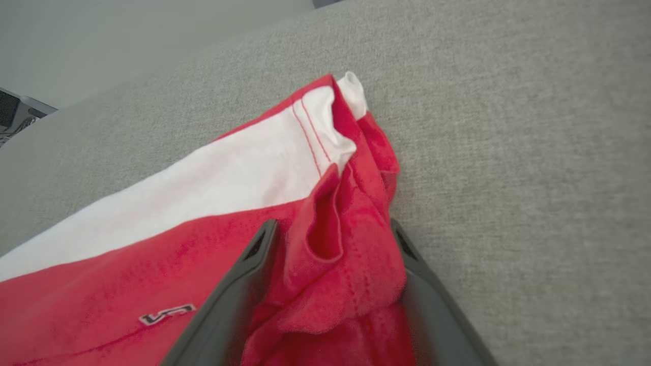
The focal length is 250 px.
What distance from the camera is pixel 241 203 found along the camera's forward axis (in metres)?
0.112

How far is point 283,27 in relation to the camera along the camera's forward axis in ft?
0.576

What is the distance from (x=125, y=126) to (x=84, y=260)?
11.6 centimetres

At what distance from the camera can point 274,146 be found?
10.8 cm

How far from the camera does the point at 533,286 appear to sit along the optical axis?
74mm

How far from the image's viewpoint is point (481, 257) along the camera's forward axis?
8.2 centimetres

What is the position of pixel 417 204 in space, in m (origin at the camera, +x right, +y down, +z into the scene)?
(0.034, 0.000, 0.094)

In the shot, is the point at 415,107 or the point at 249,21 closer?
the point at 415,107

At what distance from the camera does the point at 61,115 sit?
27.1 centimetres

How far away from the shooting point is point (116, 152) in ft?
0.607

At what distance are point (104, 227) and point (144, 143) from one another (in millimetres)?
71

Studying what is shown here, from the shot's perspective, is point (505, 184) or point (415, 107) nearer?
point (505, 184)

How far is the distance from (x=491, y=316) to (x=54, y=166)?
34.7cm

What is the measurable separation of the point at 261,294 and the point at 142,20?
67.2 cm

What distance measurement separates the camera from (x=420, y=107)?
10.8 centimetres

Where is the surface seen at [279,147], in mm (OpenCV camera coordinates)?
(-19, -24, 106)

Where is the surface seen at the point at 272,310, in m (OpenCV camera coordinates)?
(-0.019, 0.038, 0.091)

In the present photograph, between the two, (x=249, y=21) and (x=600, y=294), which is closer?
(x=600, y=294)

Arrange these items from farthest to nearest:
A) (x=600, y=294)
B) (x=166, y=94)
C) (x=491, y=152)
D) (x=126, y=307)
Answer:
1. (x=166, y=94)
2. (x=126, y=307)
3. (x=491, y=152)
4. (x=600, y=294)

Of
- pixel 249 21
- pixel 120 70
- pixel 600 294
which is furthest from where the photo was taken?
pixel 120 70

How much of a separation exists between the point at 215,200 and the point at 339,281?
0.071 m

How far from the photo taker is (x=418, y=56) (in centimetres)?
11.7

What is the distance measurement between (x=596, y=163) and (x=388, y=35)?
107 millimetres
